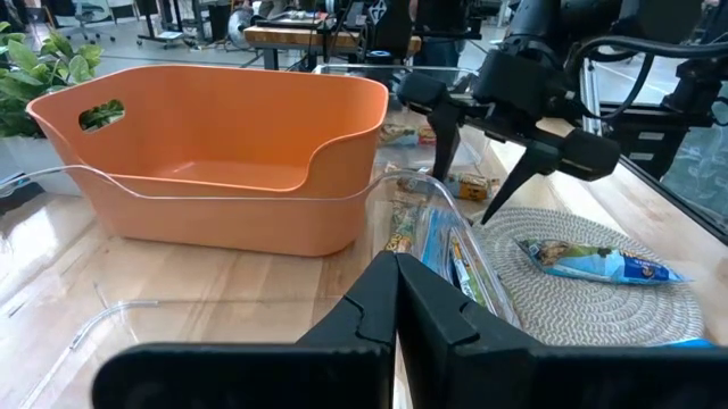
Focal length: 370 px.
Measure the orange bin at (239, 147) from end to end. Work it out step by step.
Physical size ≈ 25.7 cm
Endpoints: (54, 146), (371, 169)
Size in pixels = √((371 - 54)² + (169 - 146)²) = 318 px
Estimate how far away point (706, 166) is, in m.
2.09
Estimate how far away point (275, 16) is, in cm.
172.5
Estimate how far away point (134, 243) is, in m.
0.33
